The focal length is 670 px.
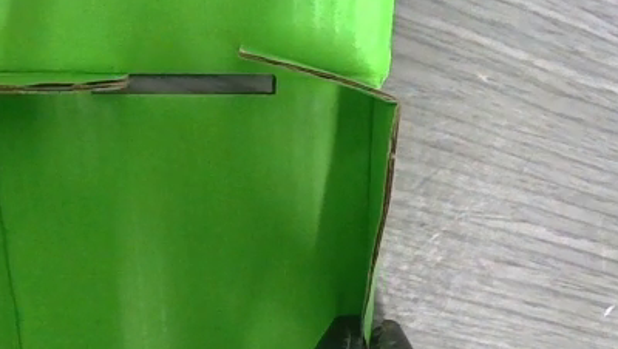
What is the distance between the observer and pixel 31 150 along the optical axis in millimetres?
136

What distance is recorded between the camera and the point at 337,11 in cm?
13.1

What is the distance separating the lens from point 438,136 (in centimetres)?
14.2

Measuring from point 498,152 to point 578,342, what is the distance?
53 millimetres

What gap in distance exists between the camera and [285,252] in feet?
0.469

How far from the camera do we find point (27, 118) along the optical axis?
135 millimetres

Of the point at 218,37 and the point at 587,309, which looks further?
the point at 587,309

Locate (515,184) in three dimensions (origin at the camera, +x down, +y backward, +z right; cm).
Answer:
(0.2, -14.5, 4.6)

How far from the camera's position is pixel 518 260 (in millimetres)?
149

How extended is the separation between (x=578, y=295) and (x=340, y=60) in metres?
0.079

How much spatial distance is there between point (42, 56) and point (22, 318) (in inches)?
2.13

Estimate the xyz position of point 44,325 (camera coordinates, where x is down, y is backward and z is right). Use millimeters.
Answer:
(32, -144, -55)

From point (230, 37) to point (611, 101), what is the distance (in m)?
0.082

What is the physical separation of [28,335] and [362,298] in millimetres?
71

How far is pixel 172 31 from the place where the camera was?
132 millimetres

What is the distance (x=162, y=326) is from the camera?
0.476 feet

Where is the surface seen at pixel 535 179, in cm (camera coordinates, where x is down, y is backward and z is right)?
(0.1, -14.6, 5.1)

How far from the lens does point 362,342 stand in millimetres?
126
